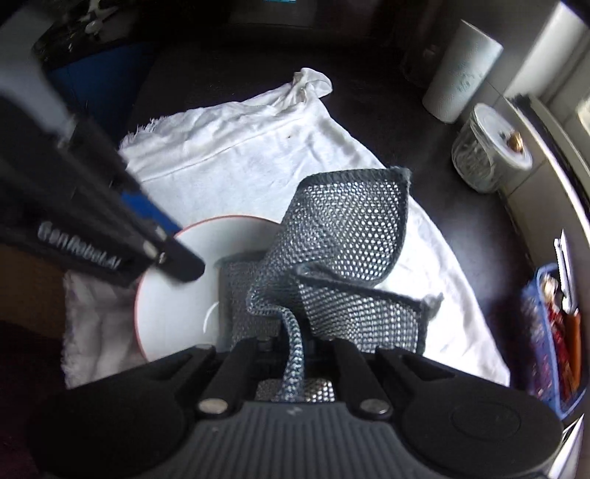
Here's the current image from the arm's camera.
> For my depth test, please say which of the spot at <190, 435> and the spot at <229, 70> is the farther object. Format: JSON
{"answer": "spot at <229, 70>"}
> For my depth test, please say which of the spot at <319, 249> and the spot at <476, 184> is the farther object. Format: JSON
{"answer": "spot at <476, 184>"}
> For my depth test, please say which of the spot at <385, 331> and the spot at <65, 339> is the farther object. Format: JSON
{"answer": "spot at <65, 339>"}
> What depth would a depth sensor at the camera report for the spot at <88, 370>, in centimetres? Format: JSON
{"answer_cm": 16.0}
